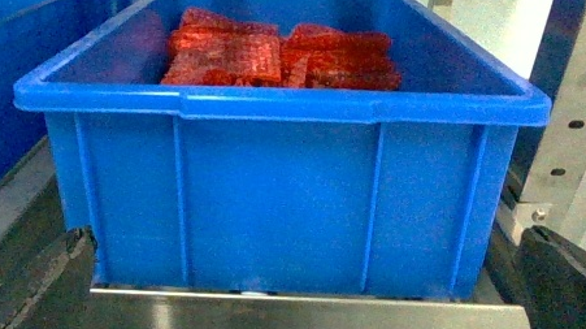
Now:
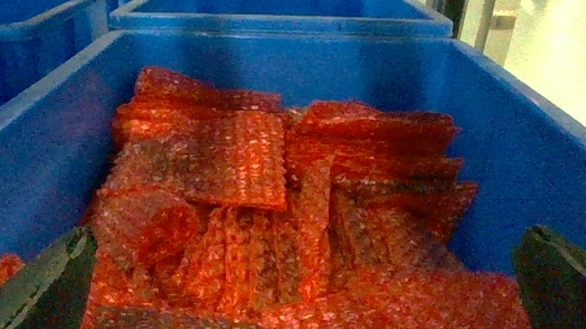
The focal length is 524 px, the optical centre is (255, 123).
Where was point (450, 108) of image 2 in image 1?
[390, 34]
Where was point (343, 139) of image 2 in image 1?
[317, 48]
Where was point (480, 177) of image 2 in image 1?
[402, 68]
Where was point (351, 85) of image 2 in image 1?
[325, 20]
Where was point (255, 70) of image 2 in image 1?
[260, 12]
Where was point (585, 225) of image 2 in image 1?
[439, 68]
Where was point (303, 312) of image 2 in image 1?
hidden
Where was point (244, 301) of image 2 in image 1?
hidden
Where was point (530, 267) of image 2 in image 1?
on the gripper
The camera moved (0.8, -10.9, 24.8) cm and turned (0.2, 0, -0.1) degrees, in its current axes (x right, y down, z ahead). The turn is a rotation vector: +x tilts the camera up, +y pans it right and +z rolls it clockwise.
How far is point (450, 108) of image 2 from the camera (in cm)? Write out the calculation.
In image 1: (390, 34)
Lens distortion: small
With the camera's turn undone = (390, 34) rotated by (-0.2, 0, 0.1) degrees = (390, 36)
Disparity in y = 36 - 108 = -72 px
Pixels from centre = 36 - 123 = -87 px
Depth = (focal length · move down - pixels from centre · move ahead) / disparity = (524 · (-10.9) - (-87) · 24.8) / (-72) = (-5711.6 - (-2157.6)) / (-72) = -3554 / (-72) = 49.4 cm
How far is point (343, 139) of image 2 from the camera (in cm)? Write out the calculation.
In image 1: (317, 48)
Lens distortion: small
With the camera's turn undone = (317, 48) rotated by (-0.2, 0, 0.1) degrees = (317, 50)
Disparity in y = 50 - 139 = -89 px
Pixels from centre = 50 - 123 = -73 px
Depth = (focal length · move down - pixels from centre · move ahead) / disparity = (524 · (-10.9) - (-73) · 24.8) / (-89) = (-5711.6 - (-1810.4)) / (-89) = -3901.2 / (-89) = 43.8 cm
